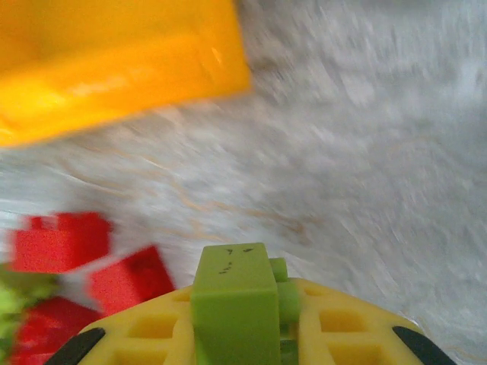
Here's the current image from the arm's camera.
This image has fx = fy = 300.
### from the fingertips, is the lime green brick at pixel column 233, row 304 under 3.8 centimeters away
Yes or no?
yes

